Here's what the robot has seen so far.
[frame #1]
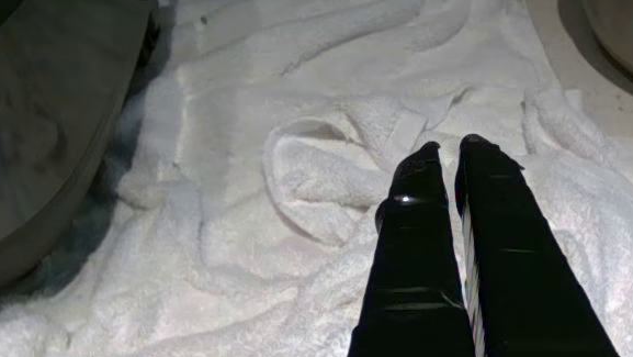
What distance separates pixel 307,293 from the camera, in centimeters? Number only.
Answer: 34.4
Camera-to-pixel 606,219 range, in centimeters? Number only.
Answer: 35.2
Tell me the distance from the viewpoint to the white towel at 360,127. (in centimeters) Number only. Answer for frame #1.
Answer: 45.1
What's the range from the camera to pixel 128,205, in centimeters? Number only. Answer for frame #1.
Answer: 44.0
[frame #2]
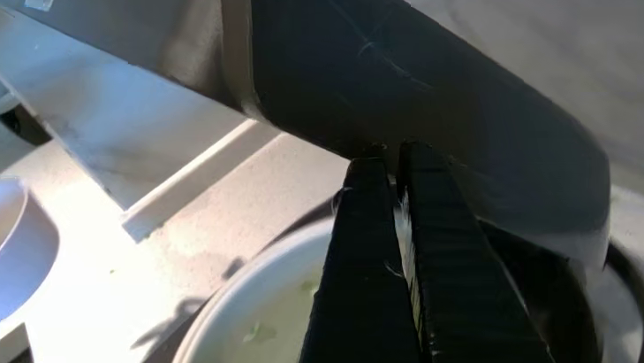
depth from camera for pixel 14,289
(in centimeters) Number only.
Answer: 44.4
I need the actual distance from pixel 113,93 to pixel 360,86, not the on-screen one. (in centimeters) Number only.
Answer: 72.2
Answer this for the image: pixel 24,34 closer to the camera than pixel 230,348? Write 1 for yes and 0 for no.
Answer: 0
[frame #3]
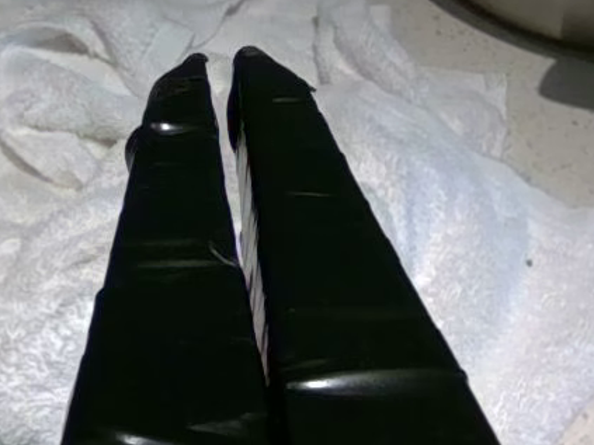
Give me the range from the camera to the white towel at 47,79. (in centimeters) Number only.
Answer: 41.0
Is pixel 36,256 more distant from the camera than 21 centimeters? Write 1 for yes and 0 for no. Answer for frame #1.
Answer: 1
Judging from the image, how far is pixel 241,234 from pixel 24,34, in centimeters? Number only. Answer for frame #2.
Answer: 34.9
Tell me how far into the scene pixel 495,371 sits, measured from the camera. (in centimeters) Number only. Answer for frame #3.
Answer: 36.0
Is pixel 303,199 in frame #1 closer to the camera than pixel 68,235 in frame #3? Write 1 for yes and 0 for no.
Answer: 0
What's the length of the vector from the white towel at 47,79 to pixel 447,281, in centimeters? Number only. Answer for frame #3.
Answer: 19.8
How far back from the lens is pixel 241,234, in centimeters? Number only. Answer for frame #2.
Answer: 72.7
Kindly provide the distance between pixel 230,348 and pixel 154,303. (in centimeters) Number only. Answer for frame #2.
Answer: 31.4
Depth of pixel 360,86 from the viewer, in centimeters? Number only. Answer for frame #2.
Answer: 13.0
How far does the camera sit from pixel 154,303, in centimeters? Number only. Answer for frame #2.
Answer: 71.3
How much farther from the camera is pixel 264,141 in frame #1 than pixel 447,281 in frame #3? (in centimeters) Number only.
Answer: 9.4
